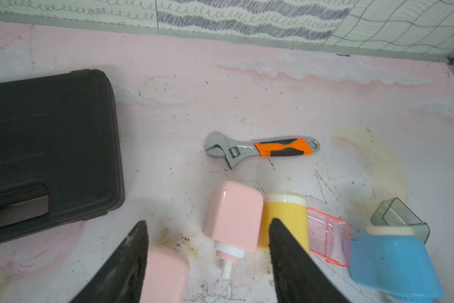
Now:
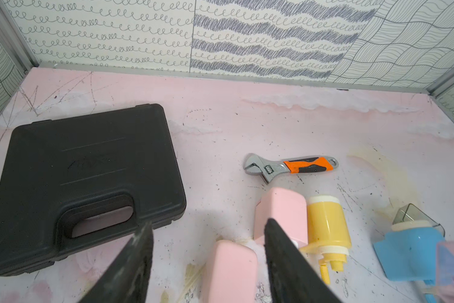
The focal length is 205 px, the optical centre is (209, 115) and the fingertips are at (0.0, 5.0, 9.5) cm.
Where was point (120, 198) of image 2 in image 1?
[35, 189]
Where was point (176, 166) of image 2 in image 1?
[113, 150]
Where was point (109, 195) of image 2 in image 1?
[18, 186]
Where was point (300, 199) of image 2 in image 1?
[257, 196]
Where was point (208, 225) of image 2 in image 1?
[153, 215]
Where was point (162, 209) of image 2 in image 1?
[83, 204]
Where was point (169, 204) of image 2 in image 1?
[92, 199]
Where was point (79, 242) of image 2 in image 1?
out of view
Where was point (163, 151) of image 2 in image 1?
[96, 132]
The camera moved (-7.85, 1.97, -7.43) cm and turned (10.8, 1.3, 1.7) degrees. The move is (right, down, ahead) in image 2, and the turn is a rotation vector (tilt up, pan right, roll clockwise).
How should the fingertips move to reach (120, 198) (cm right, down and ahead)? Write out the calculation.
In image 1: (35, 189)
Lens distortion: small
With the camera's turn undone = (35, 189) rotated by (-10.8, -1.3, -1.7) degrees = (12, 245)
Parallax in x = 12 - 120 = -108 px
Pixels from centre = 12 - 209 = -197 px
Depth = (focal length * move right - pixels from centre * move ahead) / parallax = (205 * (-7.85) - (-197) * (-7.43)) / (-108) = (-1609.25 - 1463.71) / (-108) = -3072.96 / (-108) = 28.5 cm
Right of the camera: about -12.3 cm
Down from the camera: about 10.8 cm
From the fingertips = (right, down, depth) - fingertips = (-12.3, 10.8, 28.5) - (0.0, 5.0, 9.5) = (-12.3, 5.8, 19.0) cm
Between the fingers? no
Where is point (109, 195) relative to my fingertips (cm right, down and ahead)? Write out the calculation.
In image 1: (18, 186)
Lens distortion: small
With the camera's turn undone = (18, 186) rotated by (-10.8, -1.3, -1.7) degrees = (-7, 242)
Parallax in x = -7 - 109 = -116 px
Pixels from centre = -7 - 209 = -216 px
Depth = (focal length * move right - pixels from centre * move ahead) / parallax = (205 * (-7.85) - (-216) * (-7.43)) / (-116) = (-1609.25 - 1604.88) / (-116) = -3214.13 / (-116) = 27.7 cm
Right of the camera: about -13.6 cm
Down from the camera: about 10.1 cm
From the fingertips = (right, down, depth) - fingertips = (-13.6, 10.1, 27.7) - (0.0, 5.0, 9.5) = (-13.6, 5.1, 18.2) cm
Between the fingers? no
